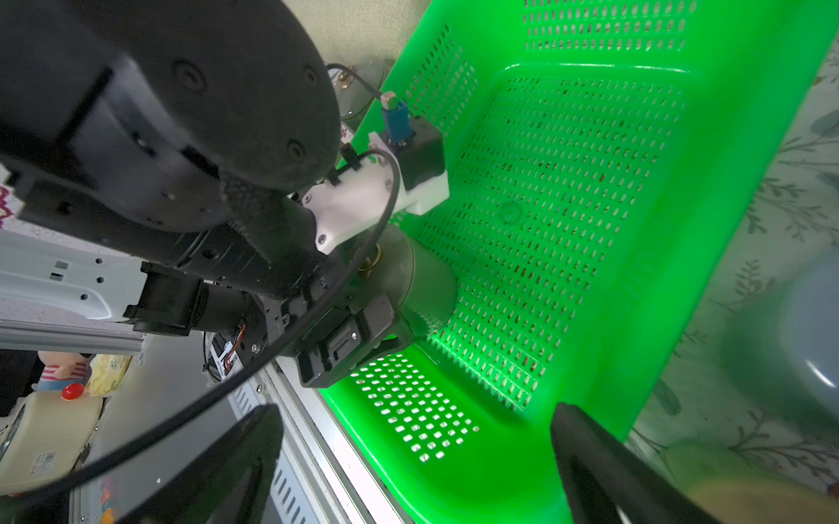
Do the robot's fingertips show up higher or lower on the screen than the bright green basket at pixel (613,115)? lower
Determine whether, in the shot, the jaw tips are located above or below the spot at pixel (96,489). above
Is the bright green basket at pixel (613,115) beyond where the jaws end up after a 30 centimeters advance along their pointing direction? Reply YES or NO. NO
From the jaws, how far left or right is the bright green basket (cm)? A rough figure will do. right by 17
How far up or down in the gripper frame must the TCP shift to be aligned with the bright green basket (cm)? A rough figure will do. up by 8
